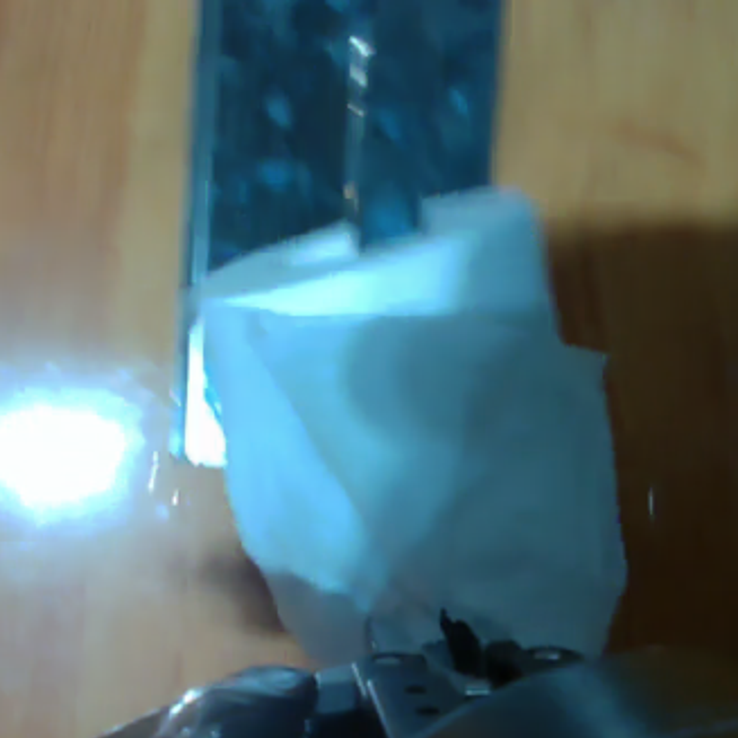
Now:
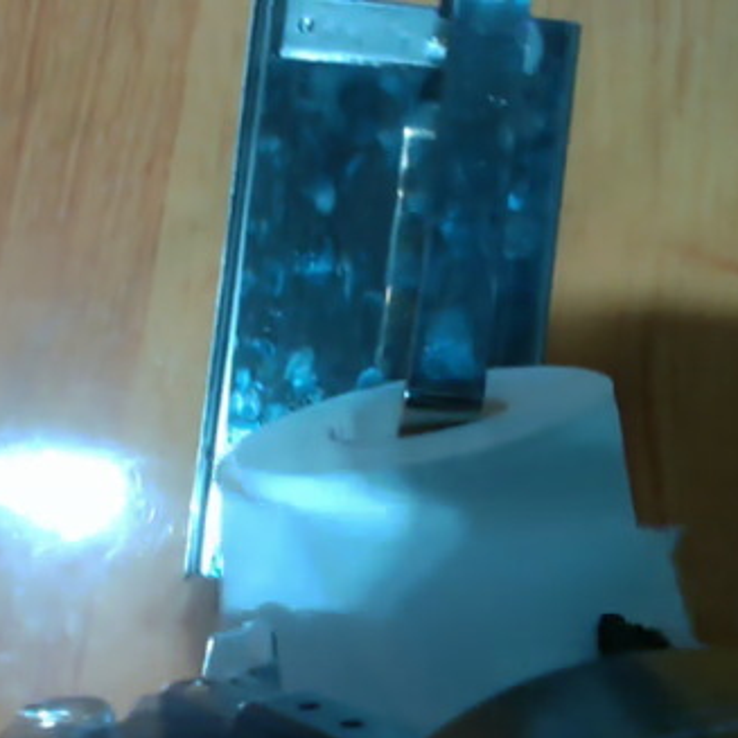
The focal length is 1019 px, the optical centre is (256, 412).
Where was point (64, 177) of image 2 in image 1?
[33, 109]
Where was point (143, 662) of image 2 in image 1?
[144, 549]
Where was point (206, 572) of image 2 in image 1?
[197, 462]
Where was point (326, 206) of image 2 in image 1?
[281, 117]
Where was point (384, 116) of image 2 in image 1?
[331, 29]
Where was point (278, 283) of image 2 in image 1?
[241, 193]
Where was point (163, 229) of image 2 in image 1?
[130, 150]
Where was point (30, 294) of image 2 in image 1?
[12, 221]
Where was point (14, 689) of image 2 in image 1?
[30, 582]
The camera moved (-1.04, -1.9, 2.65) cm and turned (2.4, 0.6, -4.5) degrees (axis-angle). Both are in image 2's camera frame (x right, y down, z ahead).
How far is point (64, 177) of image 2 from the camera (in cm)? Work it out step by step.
Match in image 1: (33, 109)
Lens distortion: small
Corrected for the turn = (33, 109) rotated by (-2.4, -0.6, 4.5) degrees = (47, 138)
Disparity in y = 138 - 177 = -39 px
Pixels from centre = 138 - 412 = -274 px
Depth = (focal length * move down - pixels from centre * move ahead) / disparity = (1019 * (-1.9) - (-274) * 2.65) / (-39) = (-1936.1 - (-726.1)) / (-39) = -1210 / (-39) = 31.0 cm
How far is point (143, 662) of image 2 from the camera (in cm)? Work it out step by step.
Match in image 1: (144, 549)
Lens distortion: small
Corrected for the turn = (144, 549) rotated by (-2.4, -0.6, 4.5) degrees = (120, 583)
Disparity in y = 583 - 662 = -79 px
Pixels from centre = 583 - 412 = 171 px
Depth = (focal length * move down - pixels from centre * move ahead) / disparity = (1019 * (-1.9) - 171 * 2.65) / (-79) = (-1936.1 - 453.15) / (-79) = -2389.25 / (-79) = 30.2 cm
